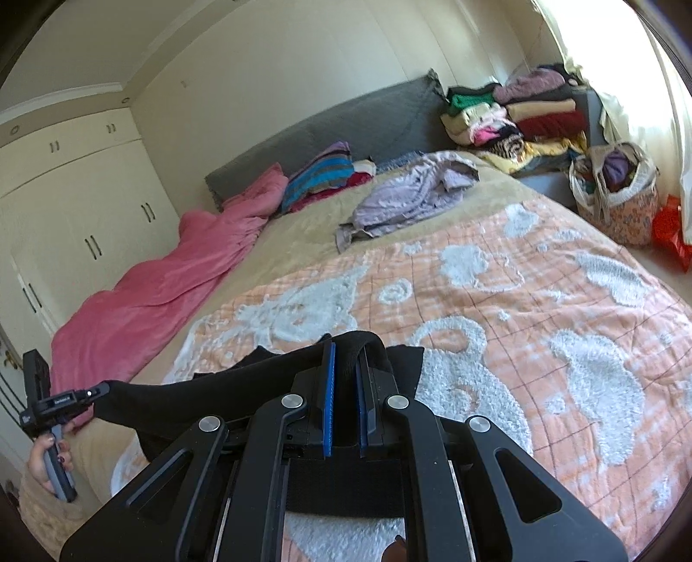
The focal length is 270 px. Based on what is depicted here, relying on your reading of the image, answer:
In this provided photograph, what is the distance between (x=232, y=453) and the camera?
0.197ft

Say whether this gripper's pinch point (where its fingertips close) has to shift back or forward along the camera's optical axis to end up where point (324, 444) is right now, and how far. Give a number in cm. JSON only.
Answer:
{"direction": "back", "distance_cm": 6.7}

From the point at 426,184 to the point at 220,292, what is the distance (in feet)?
2.725

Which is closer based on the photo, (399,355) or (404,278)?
(399,355)

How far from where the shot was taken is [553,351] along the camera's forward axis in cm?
22.3

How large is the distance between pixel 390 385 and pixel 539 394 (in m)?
0.219

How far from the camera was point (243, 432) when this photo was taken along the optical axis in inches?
2.64

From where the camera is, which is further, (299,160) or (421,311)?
(299,160)

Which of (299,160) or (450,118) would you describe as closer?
(450,118)

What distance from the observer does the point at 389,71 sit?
1.632 meters

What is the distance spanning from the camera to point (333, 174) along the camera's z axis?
5.375ft

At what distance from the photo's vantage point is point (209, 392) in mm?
159

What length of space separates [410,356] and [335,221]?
87.3 centimetres

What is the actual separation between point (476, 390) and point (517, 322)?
11.1 centimetres

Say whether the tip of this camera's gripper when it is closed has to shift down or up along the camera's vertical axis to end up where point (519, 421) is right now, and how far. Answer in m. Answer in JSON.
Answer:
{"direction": "down", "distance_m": 0.093}

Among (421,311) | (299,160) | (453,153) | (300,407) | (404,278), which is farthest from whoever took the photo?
(299,160)

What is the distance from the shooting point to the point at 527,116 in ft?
3.342

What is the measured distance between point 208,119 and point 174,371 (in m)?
2.520

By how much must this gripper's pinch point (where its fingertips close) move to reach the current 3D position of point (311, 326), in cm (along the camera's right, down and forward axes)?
(-6.3, 4.4, 35.9)

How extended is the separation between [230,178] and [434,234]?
2.146m

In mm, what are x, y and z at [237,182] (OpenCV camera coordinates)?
(-960, -908, 2127)

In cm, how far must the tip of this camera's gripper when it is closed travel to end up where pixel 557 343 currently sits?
26.6

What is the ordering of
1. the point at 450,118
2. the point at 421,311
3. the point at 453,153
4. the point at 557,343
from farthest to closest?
the point at 450,118
the point at 453,153
the point at 421,311
the point at 557,343

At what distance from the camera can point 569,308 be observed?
0.825 feet

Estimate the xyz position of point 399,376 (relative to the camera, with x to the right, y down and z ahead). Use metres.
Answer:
(0.063, 0.106, 0.284)

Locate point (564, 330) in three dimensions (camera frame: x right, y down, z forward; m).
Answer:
(0.264, 0.057, 0.234)

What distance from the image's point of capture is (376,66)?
5.332 feet
